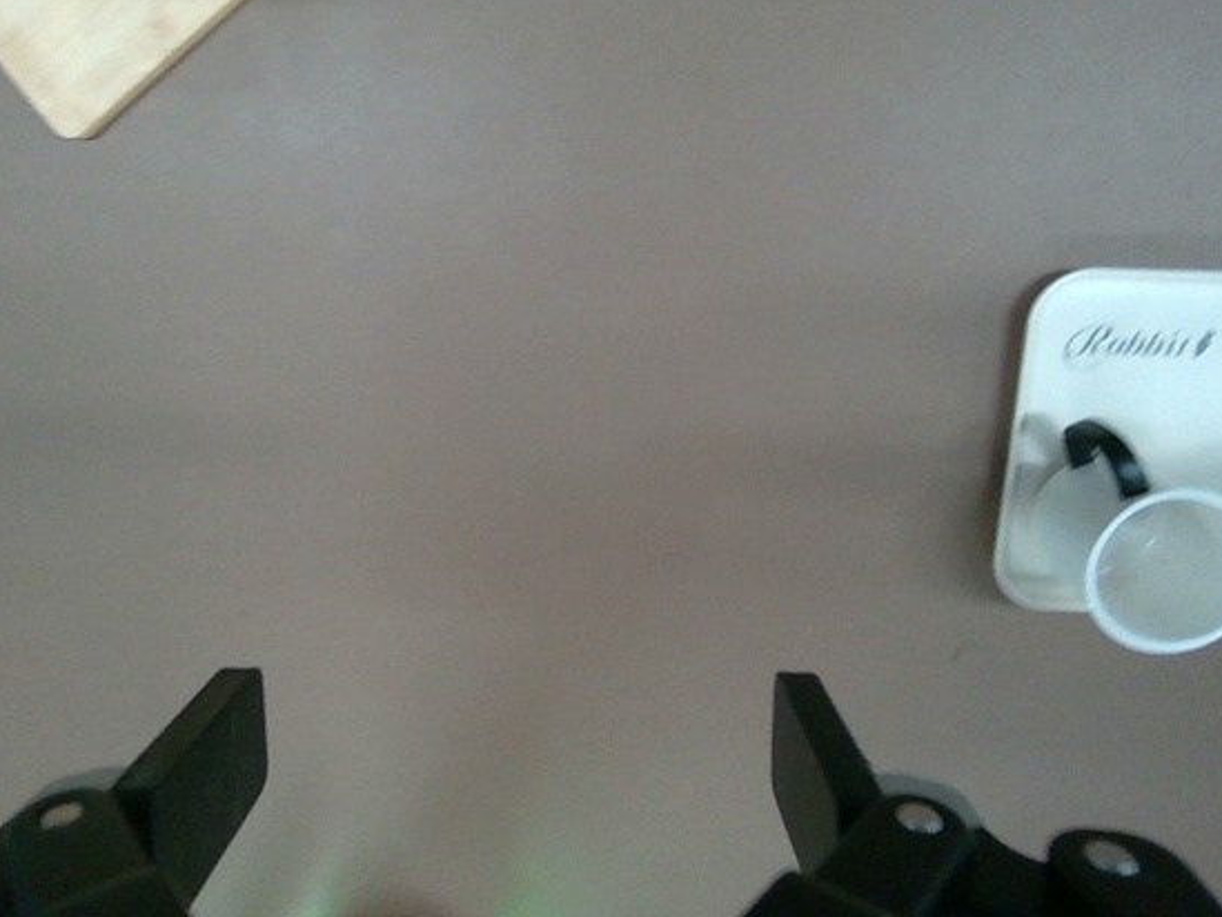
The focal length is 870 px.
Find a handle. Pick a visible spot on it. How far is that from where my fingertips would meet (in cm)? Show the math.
Where the fingertips would meet: at (518, 718), depth ≈ 16.4 cm
Handle: at (1087, 437), depth ≈ 49.9 cm
Ahead = object depth − fingertip depth = 49.9 − 16.4 = 33.5 cm
Right of the fingertips ≈ 31.0 cm
Down from the fingertips ≈ -3.6 cm
Straight-line distance = √(ahead² + right² + down²) = √(33.5² + 31.0² + (-3.6)²) = 45.8 cm
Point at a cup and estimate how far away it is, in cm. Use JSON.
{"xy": [1167, 566], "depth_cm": 53.1}
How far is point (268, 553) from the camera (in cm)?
59.9
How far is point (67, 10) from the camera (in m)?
0.519
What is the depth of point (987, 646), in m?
0.581
